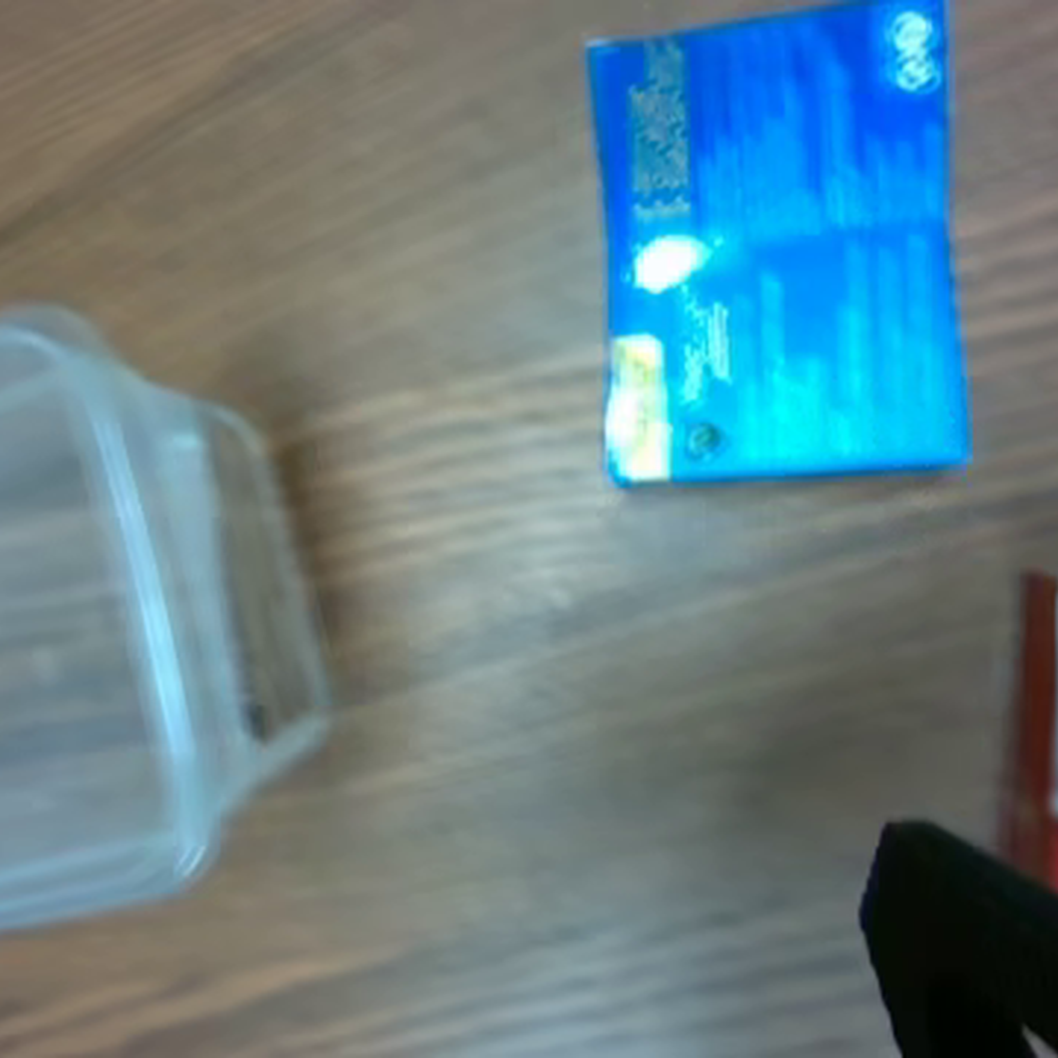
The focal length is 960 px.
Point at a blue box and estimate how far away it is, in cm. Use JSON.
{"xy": [771, 119], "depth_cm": 22.8}
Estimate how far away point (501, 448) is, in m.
0.28
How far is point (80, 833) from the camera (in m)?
0.32
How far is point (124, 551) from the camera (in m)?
0.20
